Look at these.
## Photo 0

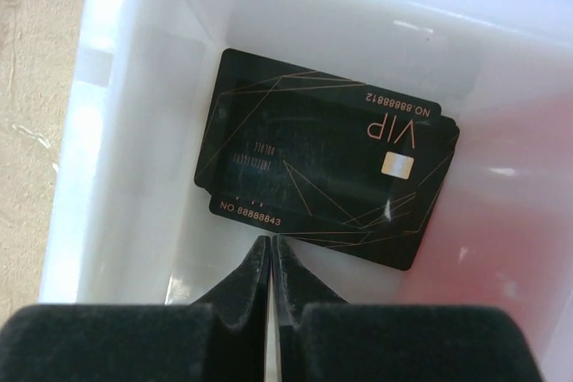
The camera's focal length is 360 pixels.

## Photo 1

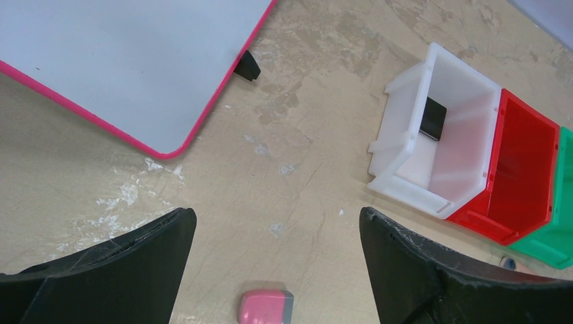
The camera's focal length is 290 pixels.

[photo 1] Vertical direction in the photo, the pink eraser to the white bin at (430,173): up.
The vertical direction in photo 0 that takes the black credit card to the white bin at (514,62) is up.
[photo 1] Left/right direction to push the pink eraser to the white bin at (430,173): right.
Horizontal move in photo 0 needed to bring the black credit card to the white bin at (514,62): right.
